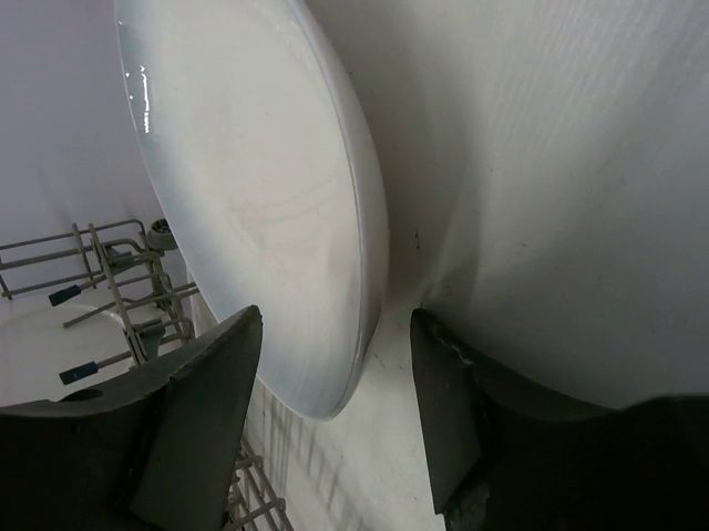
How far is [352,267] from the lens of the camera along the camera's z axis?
0.541 ft

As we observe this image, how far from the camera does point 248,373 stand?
0.130 meters

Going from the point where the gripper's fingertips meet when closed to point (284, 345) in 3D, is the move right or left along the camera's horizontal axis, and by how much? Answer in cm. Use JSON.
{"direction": "left", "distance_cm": 2.8}

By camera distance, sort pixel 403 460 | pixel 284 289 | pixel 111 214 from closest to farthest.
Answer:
pixel 403 460 → pixel 284 289 → pixel 111 214

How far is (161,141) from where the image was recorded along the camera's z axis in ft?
1.074

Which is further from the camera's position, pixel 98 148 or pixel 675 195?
pixel 98 148

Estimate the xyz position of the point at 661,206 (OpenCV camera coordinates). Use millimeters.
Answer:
(57, -12, 79)

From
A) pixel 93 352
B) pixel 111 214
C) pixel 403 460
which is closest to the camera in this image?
pixel 403 460

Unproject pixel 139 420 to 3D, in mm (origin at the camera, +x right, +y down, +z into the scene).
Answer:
(-32, 22, 63)

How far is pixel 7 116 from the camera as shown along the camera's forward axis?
0.337m

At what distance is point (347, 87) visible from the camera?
0.331 ft

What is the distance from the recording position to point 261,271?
24.5cm

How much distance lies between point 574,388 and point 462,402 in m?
0.038

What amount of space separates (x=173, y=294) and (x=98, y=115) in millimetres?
170

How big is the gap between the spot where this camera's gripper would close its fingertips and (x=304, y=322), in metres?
0.059

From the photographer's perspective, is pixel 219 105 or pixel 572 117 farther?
pixel 219 105

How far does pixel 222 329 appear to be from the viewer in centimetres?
12.1

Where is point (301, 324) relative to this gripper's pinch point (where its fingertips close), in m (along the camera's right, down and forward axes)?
(-0.019, 0.008, 0.057)

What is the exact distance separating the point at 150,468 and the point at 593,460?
0.062 metres

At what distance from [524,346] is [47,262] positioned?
45.2 cm

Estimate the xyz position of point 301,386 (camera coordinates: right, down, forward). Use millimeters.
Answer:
(-22, 48, 183)

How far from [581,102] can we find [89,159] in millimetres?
421

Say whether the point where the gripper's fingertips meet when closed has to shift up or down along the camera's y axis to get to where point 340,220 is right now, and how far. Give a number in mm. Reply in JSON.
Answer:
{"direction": "up", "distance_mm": 36}

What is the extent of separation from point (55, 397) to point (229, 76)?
256 mm

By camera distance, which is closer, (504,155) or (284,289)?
(504,155)

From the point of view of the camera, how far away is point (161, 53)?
282 millimetres

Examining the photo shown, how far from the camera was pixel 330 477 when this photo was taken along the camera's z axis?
0.273 metres
